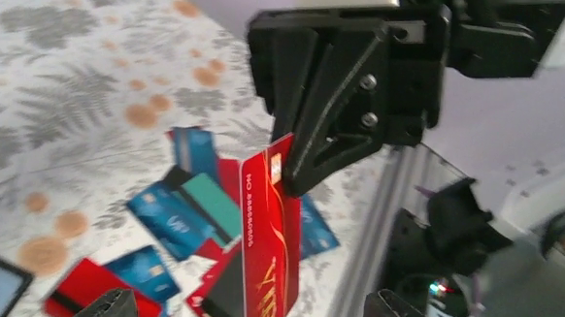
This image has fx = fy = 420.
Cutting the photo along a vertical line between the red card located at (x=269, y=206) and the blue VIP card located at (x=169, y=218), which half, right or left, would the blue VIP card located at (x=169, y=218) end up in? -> left
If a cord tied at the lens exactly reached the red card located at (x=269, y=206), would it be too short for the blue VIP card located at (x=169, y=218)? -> yes
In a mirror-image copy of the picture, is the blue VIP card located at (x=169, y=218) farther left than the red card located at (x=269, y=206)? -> no
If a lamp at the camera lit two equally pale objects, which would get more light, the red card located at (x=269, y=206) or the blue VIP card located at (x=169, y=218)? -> the red card
